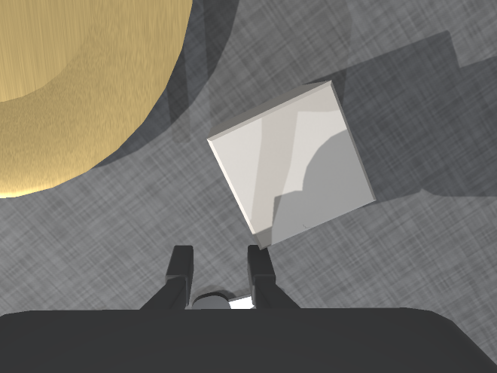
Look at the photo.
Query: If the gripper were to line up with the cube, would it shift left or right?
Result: right
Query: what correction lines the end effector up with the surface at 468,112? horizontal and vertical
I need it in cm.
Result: right: 13.0 / up: 6.2
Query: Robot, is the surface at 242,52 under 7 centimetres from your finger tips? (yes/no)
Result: no
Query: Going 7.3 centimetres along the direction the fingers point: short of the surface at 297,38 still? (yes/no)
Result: no
